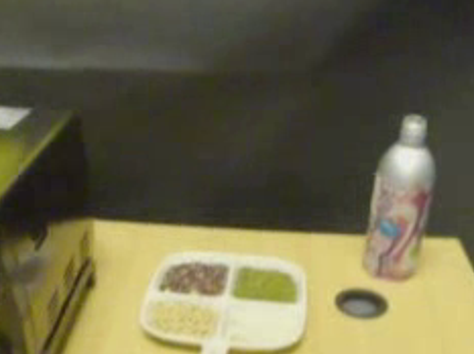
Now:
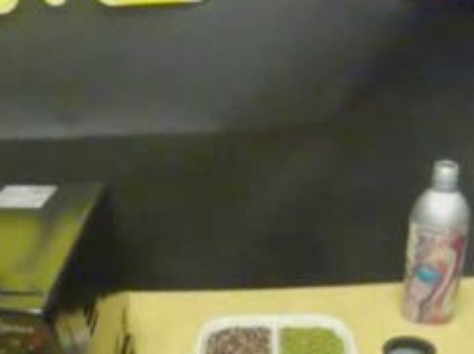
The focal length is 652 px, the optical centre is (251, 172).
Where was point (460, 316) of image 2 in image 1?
[419, 274]
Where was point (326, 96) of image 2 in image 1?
[312, 47]
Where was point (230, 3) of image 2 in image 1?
out of view
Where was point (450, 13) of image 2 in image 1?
out of view
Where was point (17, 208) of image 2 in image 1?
out of view
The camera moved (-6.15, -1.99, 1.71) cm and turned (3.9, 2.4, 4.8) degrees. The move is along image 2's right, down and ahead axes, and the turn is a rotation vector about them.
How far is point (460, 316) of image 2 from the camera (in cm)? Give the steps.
In image 1: (419, 274)
Lens distortion: too large to triangulate
Depth by eye ≈ 68.6 cm
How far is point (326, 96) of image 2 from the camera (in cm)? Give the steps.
In image 1: (312, 47)
Lens distortion: too large to triangulate
Depth by eye ≈ 78.4 cm
